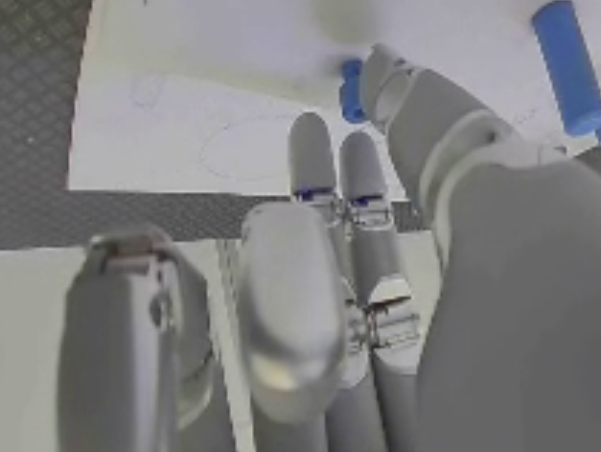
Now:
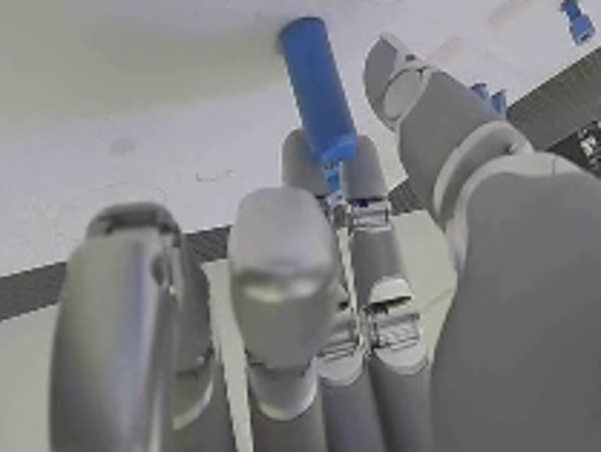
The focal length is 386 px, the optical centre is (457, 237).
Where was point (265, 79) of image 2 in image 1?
[489, 46]
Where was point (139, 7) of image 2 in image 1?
out of view
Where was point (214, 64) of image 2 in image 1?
[465, 13]
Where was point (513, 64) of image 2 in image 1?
out of view
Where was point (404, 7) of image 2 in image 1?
out of view
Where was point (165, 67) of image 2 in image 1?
out of view
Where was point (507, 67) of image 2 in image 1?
out of view
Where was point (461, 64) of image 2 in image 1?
out of view
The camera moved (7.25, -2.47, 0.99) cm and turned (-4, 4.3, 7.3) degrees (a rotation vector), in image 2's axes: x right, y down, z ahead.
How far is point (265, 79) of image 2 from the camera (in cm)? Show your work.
Same point in image 1: (489, 46)
Lens distortion: too large to triangulate
Estimated depth ≈ 14.4 cm
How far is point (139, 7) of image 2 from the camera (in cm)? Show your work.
Same point in image 1: out of view, so can't triangulate
Estimated depth ≈ 8.1 cm
